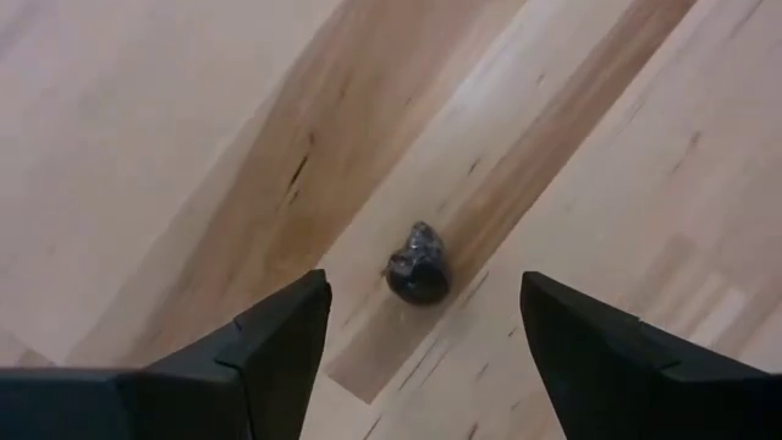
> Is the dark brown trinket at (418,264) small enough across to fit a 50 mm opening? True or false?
true
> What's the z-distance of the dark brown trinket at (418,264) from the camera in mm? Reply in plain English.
123 mm from the camera.
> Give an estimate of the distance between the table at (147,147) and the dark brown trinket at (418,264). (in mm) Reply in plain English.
90 mm or so.
